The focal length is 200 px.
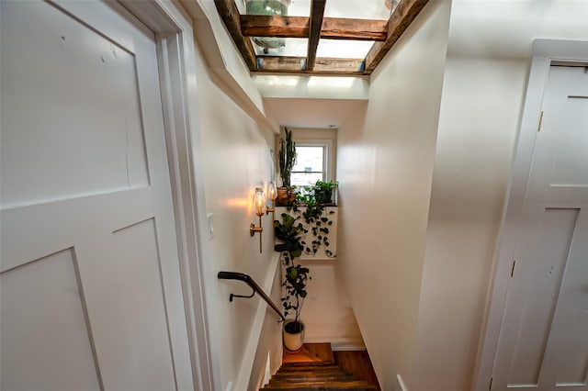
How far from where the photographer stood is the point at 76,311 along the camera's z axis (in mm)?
453

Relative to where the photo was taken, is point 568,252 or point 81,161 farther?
point 568,252

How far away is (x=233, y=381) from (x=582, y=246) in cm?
222

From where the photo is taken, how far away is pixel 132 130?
0.61m

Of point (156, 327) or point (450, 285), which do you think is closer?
point (156, 327)

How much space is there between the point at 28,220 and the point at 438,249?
1.47m

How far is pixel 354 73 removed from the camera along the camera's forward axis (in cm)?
177

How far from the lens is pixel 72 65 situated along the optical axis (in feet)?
1.47

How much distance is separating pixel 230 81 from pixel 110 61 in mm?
730

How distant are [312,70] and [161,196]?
161 cm

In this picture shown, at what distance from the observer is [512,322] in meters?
1.16

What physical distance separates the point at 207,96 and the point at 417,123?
1134mm

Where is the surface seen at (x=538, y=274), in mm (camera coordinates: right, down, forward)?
(1392, 452, 1121)

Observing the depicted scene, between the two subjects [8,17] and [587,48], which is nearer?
[8,17]

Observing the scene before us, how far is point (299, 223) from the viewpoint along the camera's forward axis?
10.8ft

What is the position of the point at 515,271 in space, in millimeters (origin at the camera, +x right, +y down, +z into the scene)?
(1235, 422, 1098)

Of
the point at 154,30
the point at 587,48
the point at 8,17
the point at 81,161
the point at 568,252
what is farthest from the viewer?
the point at 568,252

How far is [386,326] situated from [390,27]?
2.07 m

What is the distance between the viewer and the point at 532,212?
1.05m

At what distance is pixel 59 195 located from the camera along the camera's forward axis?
425mm

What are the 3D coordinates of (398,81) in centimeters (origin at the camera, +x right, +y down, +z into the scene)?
(69, -76, 131)

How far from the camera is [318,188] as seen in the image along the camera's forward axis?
3301 mm

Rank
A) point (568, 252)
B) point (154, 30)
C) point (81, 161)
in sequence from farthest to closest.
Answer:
1. point (568, 252)
2. point (154, 30)
3. point (81, 161)
